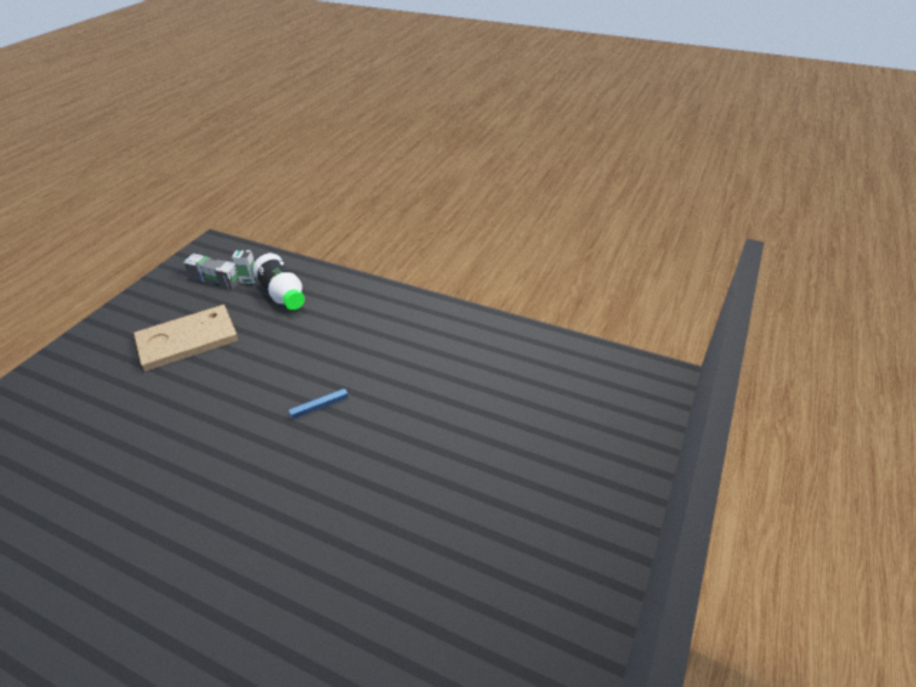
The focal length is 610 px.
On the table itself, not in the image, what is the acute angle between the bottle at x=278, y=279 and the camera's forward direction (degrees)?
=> 34
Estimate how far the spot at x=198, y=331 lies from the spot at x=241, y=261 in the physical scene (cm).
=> 14.3
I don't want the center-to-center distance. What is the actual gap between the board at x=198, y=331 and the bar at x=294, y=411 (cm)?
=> 18.2
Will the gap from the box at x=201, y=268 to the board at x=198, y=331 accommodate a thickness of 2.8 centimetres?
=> yes
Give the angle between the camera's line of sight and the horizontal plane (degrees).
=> 43
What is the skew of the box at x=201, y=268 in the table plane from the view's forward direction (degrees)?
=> 69
